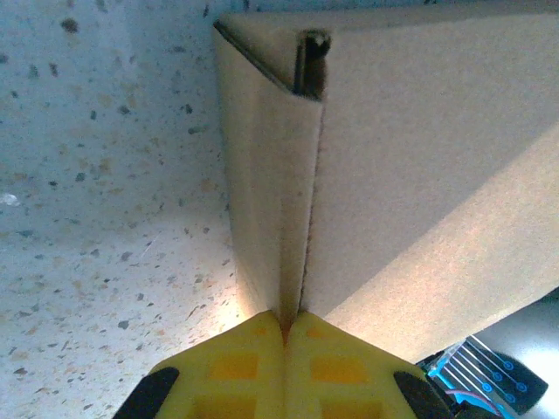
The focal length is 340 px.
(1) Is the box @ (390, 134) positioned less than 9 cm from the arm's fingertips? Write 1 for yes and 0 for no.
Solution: 1
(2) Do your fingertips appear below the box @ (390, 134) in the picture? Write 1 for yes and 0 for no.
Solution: 1
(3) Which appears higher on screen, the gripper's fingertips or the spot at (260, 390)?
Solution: the gripper's fingertips
